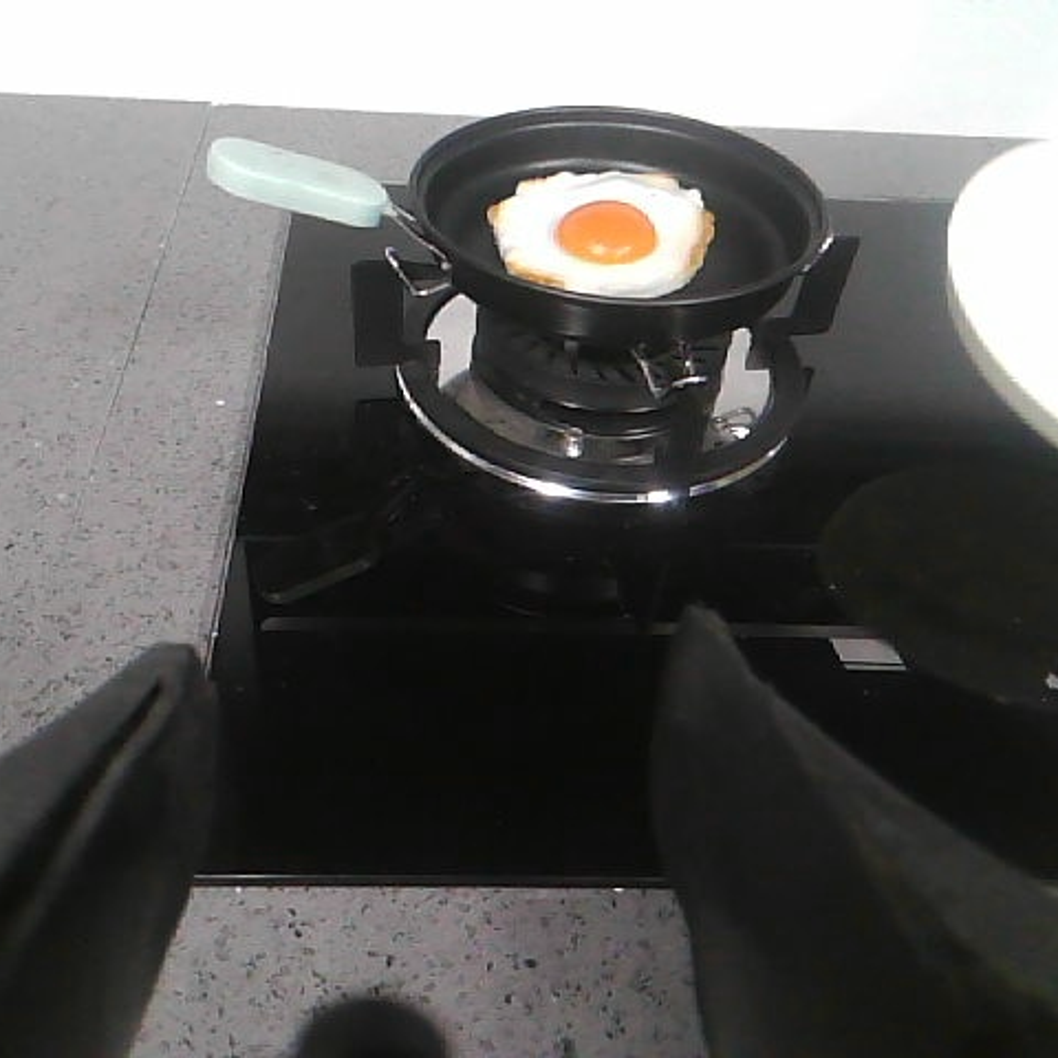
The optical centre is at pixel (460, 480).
Query: What translation vector, in centimeters, points from the camera to the pale green handle? Axes: x right, y down, z forward.
Result: (-6.7, -10.5, 37.4)
Query: Determine the 3D coordinates of the fried egg in the camera frame, defined as x right, y down, z forward, and express them in centimeters.
Result: (4.9, -9.8, 42.9)
